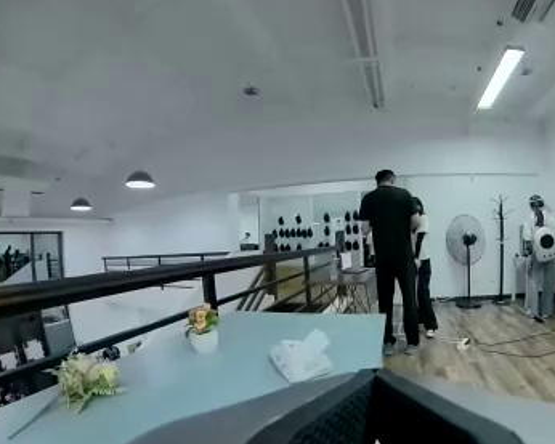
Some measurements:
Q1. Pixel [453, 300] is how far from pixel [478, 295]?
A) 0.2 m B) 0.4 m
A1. B) 0.4 m

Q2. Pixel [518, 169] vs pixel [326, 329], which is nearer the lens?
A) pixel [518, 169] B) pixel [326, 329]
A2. B) pixel [326, 329]

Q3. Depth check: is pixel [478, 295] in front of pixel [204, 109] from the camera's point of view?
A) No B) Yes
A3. B) Yes

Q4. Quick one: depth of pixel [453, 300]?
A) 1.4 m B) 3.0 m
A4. B) 3.0 m

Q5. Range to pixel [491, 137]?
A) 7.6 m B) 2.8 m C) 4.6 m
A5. B) 2.8 m

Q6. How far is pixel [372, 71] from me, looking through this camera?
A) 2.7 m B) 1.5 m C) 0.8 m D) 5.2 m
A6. A) 2.7 m

